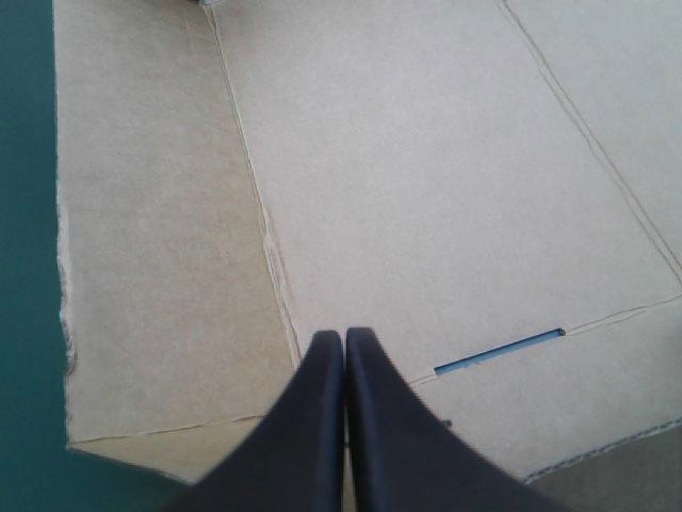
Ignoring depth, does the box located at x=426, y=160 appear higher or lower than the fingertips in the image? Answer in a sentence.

In the image, the box located at x=426, y=160 appears higher than the fingertips.

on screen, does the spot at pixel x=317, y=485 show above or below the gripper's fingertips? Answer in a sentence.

The spot at pixel x=317, y=485 appears below the gripper's fingertips in the image.

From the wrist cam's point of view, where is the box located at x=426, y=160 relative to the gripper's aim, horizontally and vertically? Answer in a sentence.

Along its own axes, the gripper should go toward the box located at x=426, y=160 by 4.9 cm to the right and 0.5 cm up.

